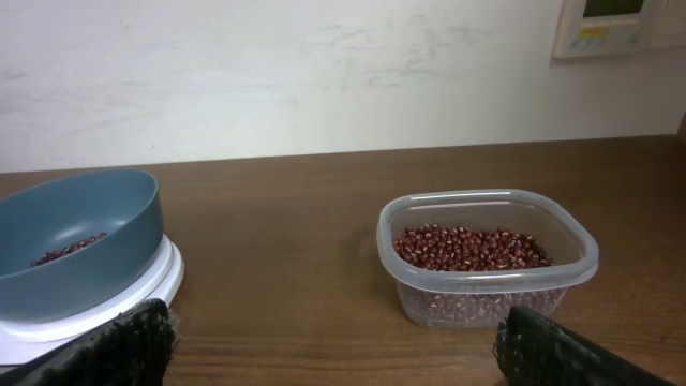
If I'm looking through this camera, how far away is pixel [205, 44]?
Depth: 545 mm.
If I'm looking through this camera, how far away is pixel [137, 163]?
Depth: 650 mm.
If I'm looking through this camera, how far away is pixel [187, 345]?
Depth: 292 mm.
If I'm looking through this camera, how far away is pixel [313, 371]?
Depth: 265 mm.
If I'm looking through this camera, how far away is pixel [364, 207]?
Depth: 462 mm.
If I'm looking through this camera, how far away is pixel [369, 127]?
Depth: 608 mm.
Can you tell how far pixel [606, 67] is from the camera?
The depth is 550 mm.
